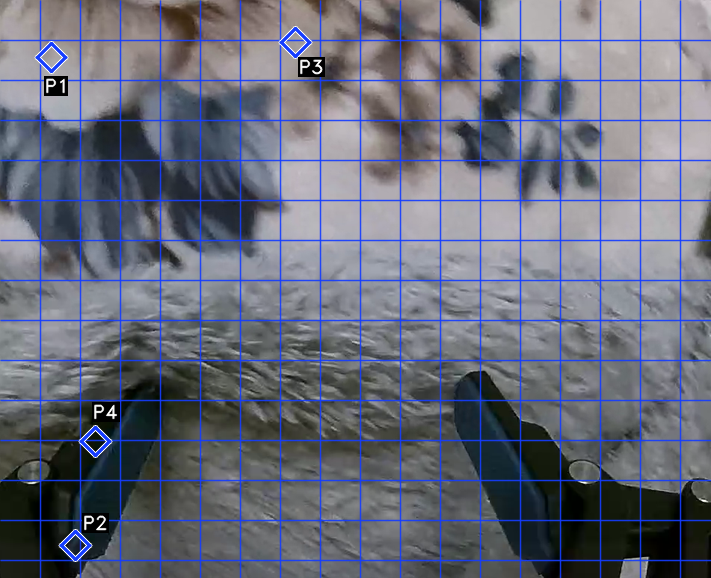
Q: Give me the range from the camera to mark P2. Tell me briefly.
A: It's roughly 6cm from the lens.
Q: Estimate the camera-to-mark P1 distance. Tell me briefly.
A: Somewhere near 12cm.
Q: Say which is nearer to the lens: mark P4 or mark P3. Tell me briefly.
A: Mark P4 is closer.
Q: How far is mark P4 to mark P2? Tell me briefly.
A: Around 3cm.
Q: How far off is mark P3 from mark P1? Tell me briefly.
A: The distance is about 9cm.
